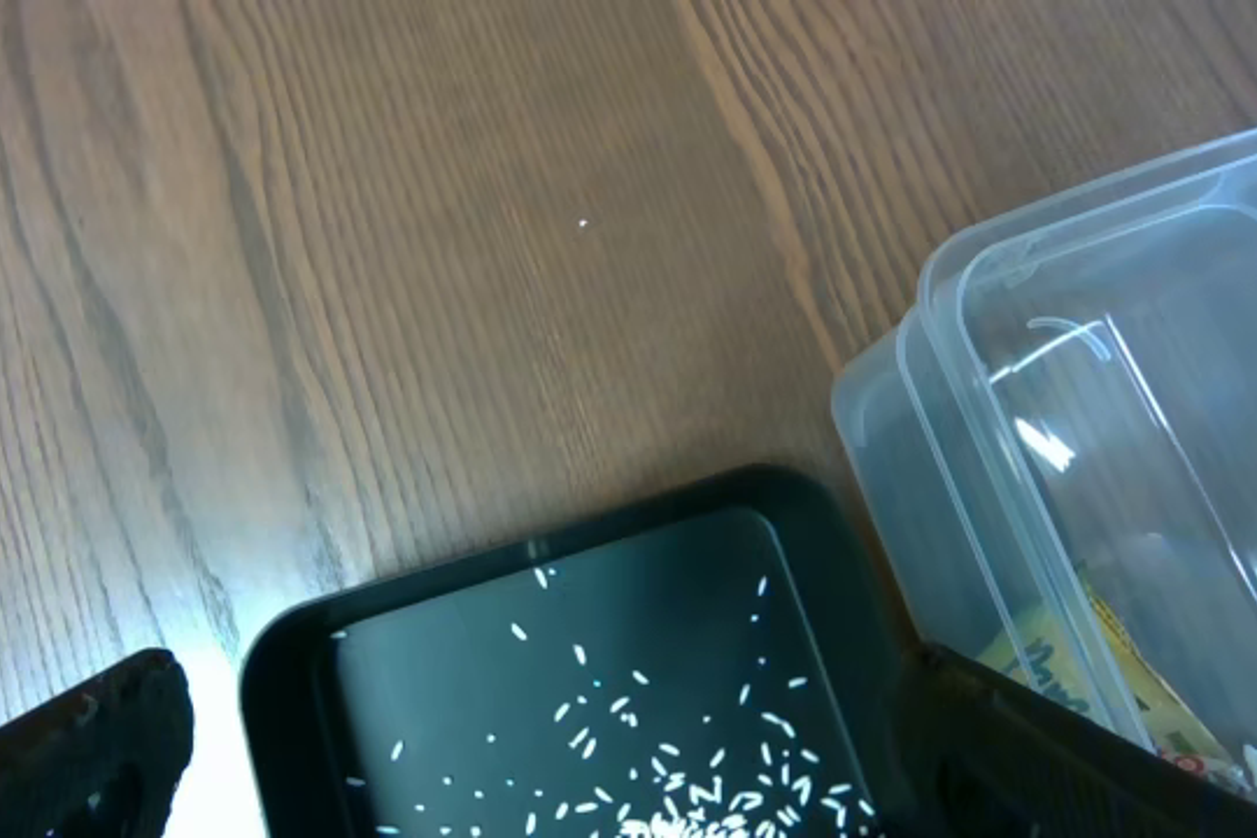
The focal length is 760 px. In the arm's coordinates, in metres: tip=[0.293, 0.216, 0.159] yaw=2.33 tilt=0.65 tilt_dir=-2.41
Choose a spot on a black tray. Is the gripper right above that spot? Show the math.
Black tray: pixel (396, 664)
Going straight down, the gripper lands at: (518, 616)
Offset right in the image ≈ -0.041 m
Offset up in the image ≈ -0.017 m
Image right, in the arm's axes = (cos(yaw), sin(yaw)) = (cos(2.33), sin(2.33)) = (-0.688, 0.725)
Image up, in the arm's axes = (-sin(yaw), cos(yaw)) = (-0.725, -0.688)
Move = offset right · image right + offset up · image up = -0.041 · (-0.688, 0.725) + (-0.017) · (-0.725, -0.688) = (0.041, -0.018) m
Target = tip + move = (0.293, 0.216) + (0.041, -0.018) = (0.334, 0.198) m
Length of the move = √(0.041² + (-0.018)²) = 0.045 m
Lined up (within 0.02 m)? 0.045 ≥ 0.02, so no
